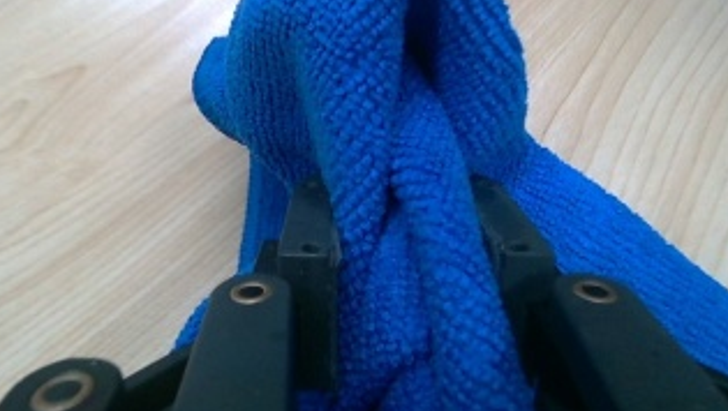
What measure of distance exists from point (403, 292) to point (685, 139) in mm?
142

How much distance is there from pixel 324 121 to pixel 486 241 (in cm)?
3.5

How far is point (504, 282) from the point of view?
0.256 feet

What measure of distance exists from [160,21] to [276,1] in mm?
149

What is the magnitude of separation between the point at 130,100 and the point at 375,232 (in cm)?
14.3

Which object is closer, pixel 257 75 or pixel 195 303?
pixel 257 75

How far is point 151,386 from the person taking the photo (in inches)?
2.55

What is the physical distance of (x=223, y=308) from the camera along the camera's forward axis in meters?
0.07

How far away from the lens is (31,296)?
150 mm

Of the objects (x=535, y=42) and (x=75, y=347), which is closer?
(x=75, y=347)

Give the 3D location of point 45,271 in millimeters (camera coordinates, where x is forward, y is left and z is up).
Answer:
(154, 100, -21)

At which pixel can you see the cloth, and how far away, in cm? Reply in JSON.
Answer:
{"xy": [373, 35], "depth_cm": 8.6}

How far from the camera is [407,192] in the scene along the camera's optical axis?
0.290ft

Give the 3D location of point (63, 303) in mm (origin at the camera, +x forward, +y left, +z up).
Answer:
(149, 91, -30)

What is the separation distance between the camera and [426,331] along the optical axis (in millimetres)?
81

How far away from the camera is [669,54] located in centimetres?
19.5

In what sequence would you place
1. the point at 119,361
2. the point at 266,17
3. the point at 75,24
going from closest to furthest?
1. the point at 266,17
2. the point at 119,361
3. the point at 75,24

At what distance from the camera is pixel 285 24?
87mm
